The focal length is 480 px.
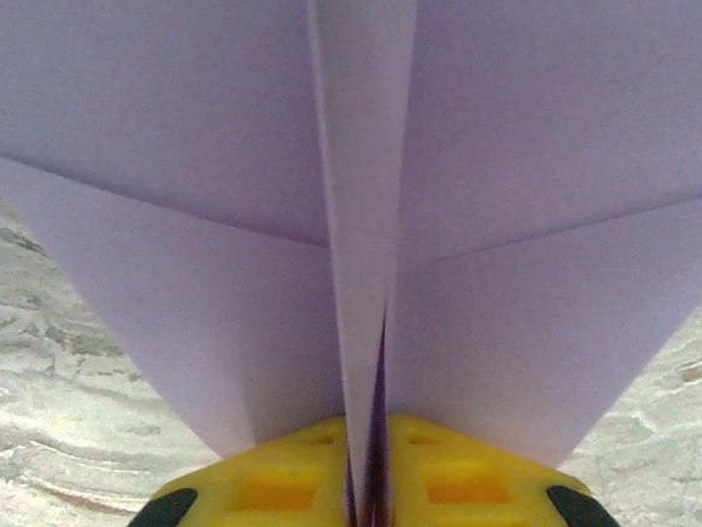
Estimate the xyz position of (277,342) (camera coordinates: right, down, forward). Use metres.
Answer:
(-0.014, 0.015, 0.092)

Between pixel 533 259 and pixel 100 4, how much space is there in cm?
8.0

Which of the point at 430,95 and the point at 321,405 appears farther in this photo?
the point at 321,405

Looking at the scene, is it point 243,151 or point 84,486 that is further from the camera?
point 84,486

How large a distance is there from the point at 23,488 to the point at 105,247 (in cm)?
6.1

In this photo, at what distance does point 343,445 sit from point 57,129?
0.221ft

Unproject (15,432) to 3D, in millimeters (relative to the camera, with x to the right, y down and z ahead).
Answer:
(-68, 34, 98)

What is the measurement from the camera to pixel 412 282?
8.8cm

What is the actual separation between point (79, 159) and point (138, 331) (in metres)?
0.032

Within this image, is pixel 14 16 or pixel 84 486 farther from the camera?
pixel 84 486

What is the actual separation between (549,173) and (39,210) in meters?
0.087

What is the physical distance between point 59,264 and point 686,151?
4.32 inches

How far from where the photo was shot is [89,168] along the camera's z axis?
0.078m

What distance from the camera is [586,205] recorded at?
8.1 centimetres

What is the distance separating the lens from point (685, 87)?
0.244 ft

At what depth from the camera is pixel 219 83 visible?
7.7cm

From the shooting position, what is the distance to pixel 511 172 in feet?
0.263

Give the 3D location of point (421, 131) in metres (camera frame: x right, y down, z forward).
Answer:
(0.012, -0.022, 0.079)

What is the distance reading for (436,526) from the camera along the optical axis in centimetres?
5.6

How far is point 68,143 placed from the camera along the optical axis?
0.252ft

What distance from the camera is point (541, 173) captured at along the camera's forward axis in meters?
0.080
